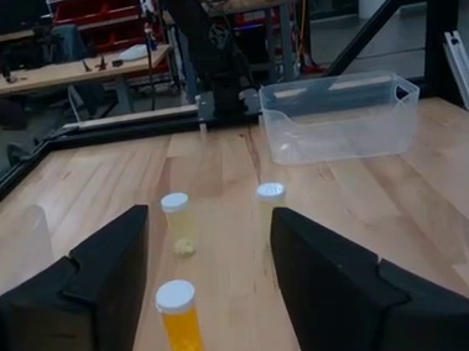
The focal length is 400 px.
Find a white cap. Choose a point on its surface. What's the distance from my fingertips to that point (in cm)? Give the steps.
Where the fingertips would meet: pixel (218, 229), depth: about 11.0 cm
White cap: pixel (176, 291), depth: about 26.9 cm
Forward = object depth - fingertip depth = 26.9 - 11.0 = 15.9 cm
Right of the fingertips: about -1.3 cm
Down from the fingertips: about 7.0 cm
Total distance = sqrt(forward^2 + right^2 + down^2) = sqrt(15.9^2 + (-1.3)^2 + 7.0^2) = 17.4 cm
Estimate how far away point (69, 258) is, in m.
0.074
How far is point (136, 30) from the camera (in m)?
3.528
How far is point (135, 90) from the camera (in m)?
2.939
